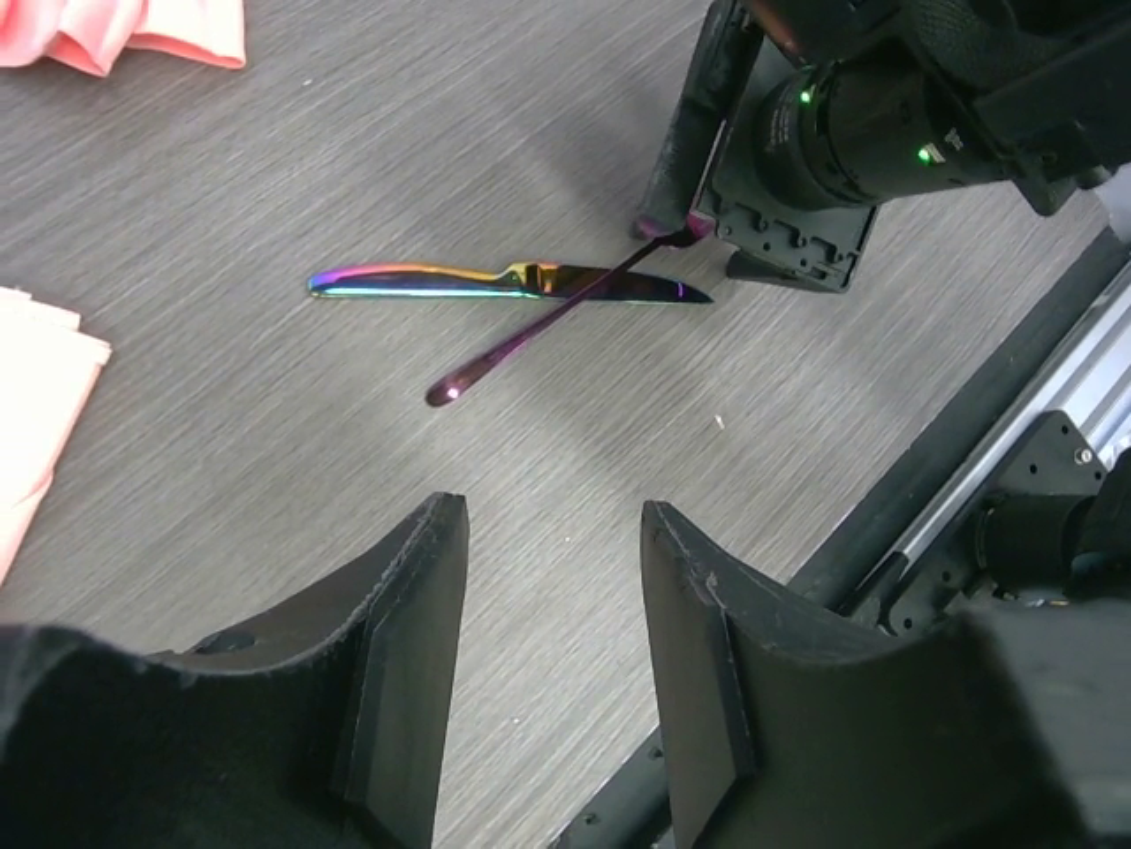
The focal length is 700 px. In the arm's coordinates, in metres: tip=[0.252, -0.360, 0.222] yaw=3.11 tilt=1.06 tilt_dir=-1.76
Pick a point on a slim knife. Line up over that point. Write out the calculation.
Slim knife: pixel (523, 278)
Spot straight below the gripper: (441, 528)
Offset right in the picture ≈ 0.038 m
Offset up in the picture ≈ 0.131 m
Picture right, in the arm's axes = (cos(yaw), sin(yaw)) = (cos(3.11), sin(3.11)) = (-1.000, 0.032)
Picture up, in the arm's axes = (-sin(yaw), cos(yaw)) = (-0.032, -1.000)
Move = offset right × picture right + offset up × picture up = 0.038 × (-1.000, 0.032) + 0.131 × (-0.032, -1.000) = (-0.042, -0.130) m
Target = tip + move = (0.252, -0.360) + (-0.042, -0.130) = (0.210, -0.490) m
Length of the move = √((-0.042)² + (-0.130)²) = 0.137 m
Lined up before moving (within 0.02 m)? 0.137 ≥ 0.02, so no
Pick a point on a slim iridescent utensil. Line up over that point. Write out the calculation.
Slim iridescent utensil: pixel (456, 381)
Spot straight below the gripper: (441, 528)
Offset right in the picture ≈ 0.005 m
Offset up in the picture ≈ 0.074 m
Picture right, in the arm's axes = (cos(yaw), sin(yaw)) = (cos(3.11), sin(3.11)) = (-1.000, 0.032)
Picture up, in the arm's axes = (-sin(yaw), cos(yaw)) = (-0.032, -1.000)
Move = offset right × picture right + offset up × picture up = 0.005 × (-1.000, 0.032) + 0.074 × (-0.032, -1.000) = (-0.007, -0.074) m
Target = tip + move = (0.252, -0.360) + (-0.007, -0.074) = (0.245, -0.434) m
Length of the move = √((-0.007)² + (-0.074)²) = 0.074 m
Lined up before moving (within 0.02 m)? 0.074 ≥ 0.02, so no
